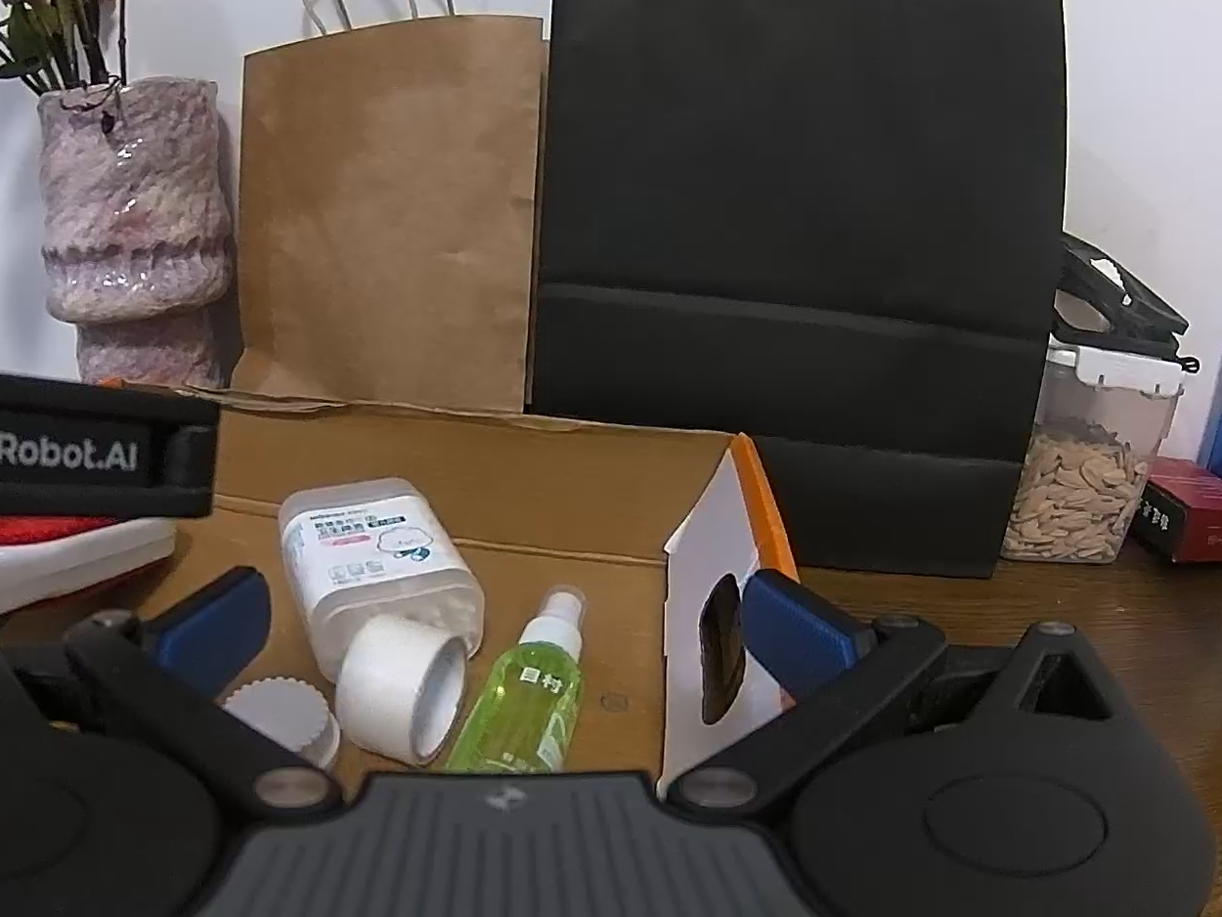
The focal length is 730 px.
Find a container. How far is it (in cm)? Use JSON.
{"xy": [374, 561], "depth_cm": 25.2}
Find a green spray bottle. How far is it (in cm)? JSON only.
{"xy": [529, 693], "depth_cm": 21.2}
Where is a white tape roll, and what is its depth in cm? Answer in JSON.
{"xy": [405, 685], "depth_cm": 20.2}
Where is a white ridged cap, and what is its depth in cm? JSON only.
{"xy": [284, 713], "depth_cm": 20.6}
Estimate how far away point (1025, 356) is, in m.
0.277
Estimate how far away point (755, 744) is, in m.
0.063
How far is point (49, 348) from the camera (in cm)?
56.7
